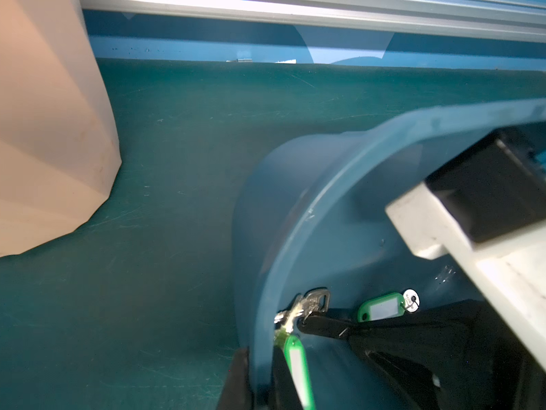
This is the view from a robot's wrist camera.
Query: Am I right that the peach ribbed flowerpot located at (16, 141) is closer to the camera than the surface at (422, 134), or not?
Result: No
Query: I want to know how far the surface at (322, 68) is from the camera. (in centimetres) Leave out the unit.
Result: 32.1
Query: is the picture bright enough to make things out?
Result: yes, it's lit well enough
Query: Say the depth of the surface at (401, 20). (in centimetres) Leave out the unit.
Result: 28.6
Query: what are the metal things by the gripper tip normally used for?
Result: opening locks
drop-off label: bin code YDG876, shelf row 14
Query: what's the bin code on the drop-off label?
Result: YDG876
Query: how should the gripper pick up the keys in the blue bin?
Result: pinch the tag or ring gently, then lift clear of the rim
